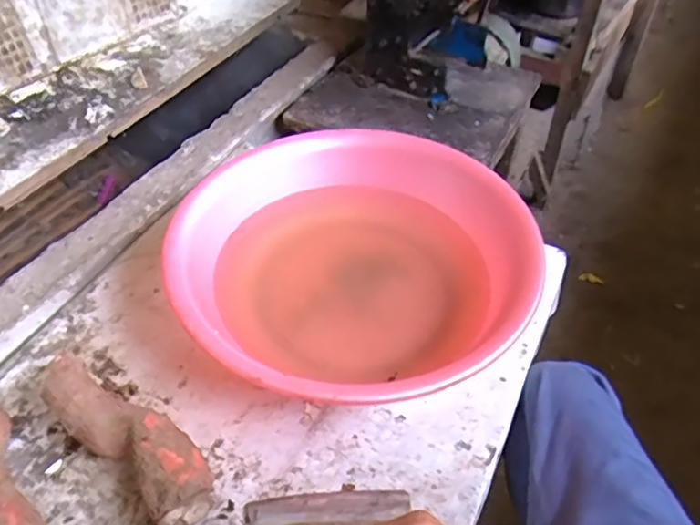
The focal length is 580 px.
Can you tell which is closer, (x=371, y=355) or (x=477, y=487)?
(x=477, y=487)

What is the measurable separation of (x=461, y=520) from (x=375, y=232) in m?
0.371

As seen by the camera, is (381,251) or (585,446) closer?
(585,446)

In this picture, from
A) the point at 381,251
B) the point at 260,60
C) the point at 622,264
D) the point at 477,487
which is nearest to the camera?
the point at 477,487

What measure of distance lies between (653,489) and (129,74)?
1012 millimetres

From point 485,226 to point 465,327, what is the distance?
0.455 feet

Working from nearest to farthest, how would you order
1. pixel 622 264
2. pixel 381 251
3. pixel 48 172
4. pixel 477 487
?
1. pixel 477 487
2. pixel 381 251
3. pixel 48 172
4. pixel 622 264

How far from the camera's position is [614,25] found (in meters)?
1.405

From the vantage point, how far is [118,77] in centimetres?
104.2

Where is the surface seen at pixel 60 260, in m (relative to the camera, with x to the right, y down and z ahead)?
(-0.381, -0.003, 0.768)

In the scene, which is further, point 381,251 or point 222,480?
point 381,251

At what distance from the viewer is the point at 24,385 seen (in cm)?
65.3

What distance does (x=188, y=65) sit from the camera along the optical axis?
1.068 metres

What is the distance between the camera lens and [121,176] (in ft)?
6.089

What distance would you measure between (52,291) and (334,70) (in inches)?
25.33

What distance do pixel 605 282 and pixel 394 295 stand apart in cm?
100.7

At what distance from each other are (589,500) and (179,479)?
1.261 ft

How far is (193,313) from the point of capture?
57.8 cm

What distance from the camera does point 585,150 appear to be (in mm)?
1834

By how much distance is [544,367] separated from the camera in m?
0.692

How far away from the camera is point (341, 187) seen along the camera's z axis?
2.680ft

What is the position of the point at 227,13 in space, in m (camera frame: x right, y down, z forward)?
(-0.256, -0.521, 1.218)

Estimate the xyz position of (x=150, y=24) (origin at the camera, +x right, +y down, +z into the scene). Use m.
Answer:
(-0.400, -0.478, 1.169)
